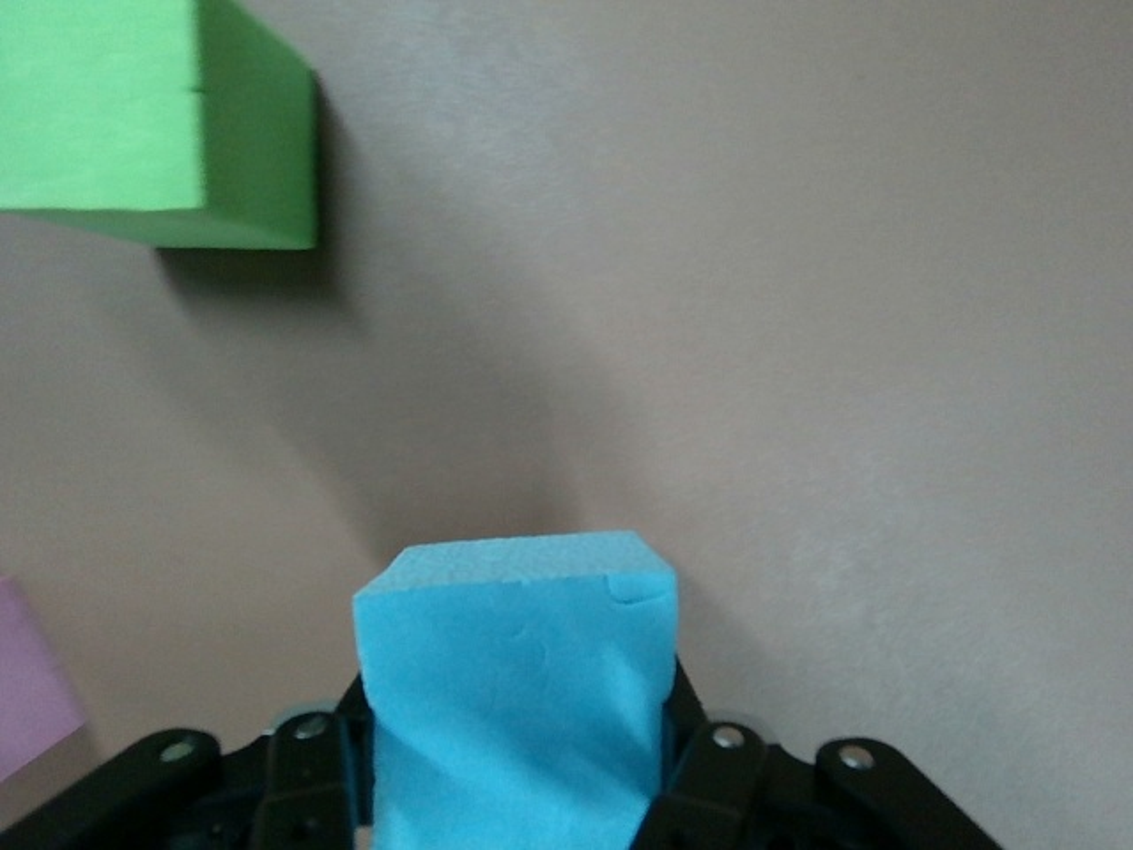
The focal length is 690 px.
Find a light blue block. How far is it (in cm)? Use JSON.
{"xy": [517, 656], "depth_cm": 12.2}
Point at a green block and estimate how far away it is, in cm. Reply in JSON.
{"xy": [160, 115], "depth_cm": 16.8}
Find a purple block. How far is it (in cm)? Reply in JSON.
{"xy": [41, 712], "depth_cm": 24.2}
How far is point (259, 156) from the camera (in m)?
0.192
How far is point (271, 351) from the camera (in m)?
0.234
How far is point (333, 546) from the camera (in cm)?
23.9
